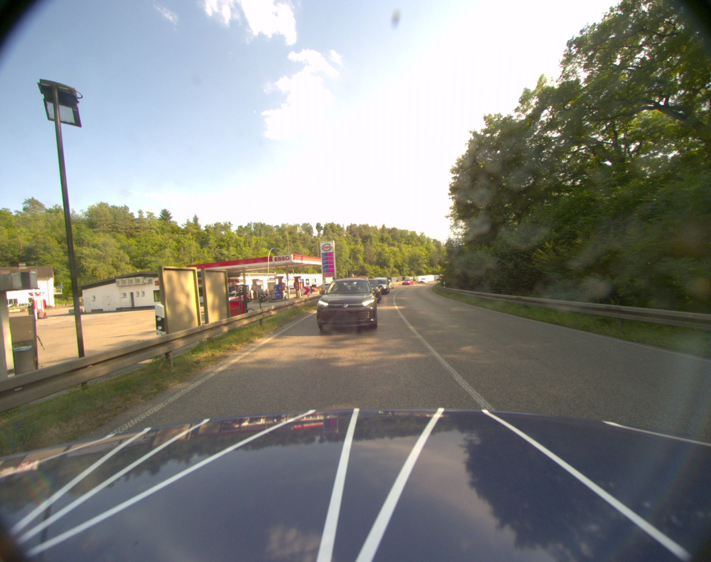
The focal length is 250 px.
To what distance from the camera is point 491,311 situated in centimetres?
1235

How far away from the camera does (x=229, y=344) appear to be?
6.81 metres

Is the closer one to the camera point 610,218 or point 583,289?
point 583,289

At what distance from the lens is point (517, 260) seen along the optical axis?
1418 cm

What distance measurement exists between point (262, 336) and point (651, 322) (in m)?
9.67

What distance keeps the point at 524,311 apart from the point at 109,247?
8715 centimetres

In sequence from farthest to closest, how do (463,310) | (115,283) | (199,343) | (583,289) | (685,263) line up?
1. (115,283)
2. (463,310)
3. (583,289)
4. (685,263)
5. (199,343)

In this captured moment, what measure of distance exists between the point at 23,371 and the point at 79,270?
9954 centimetres

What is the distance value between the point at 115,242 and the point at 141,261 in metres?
14.4

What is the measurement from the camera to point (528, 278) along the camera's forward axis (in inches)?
556

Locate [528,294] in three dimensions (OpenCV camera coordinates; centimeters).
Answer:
(1015, 66, 1478)

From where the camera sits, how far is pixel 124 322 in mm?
19550

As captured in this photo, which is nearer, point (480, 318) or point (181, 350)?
point (181, 350)

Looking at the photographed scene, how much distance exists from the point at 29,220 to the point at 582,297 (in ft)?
424

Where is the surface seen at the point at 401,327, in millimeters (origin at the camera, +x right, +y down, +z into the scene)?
(1516, 1491, 8550)

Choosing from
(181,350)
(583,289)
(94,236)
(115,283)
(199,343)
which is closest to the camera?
(181,350)

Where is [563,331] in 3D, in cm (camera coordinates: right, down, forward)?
(617, 142, 747)

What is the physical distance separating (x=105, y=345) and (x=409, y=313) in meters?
13.2

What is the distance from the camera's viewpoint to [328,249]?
3093cm

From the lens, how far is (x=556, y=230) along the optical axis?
16.3 m

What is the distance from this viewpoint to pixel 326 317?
706 centimetres

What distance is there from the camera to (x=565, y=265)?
1200cm

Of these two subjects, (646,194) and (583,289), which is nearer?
(583,289)
